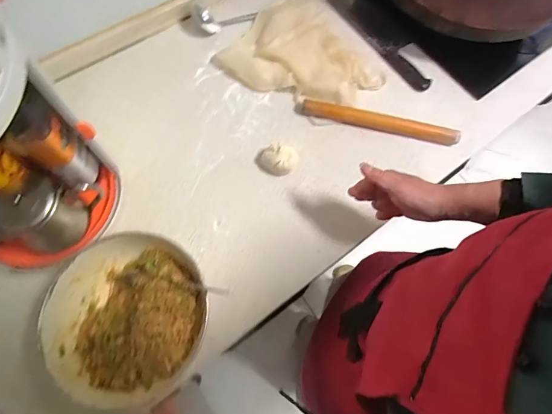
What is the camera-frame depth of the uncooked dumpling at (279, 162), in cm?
62.7
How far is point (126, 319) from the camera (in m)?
0.457
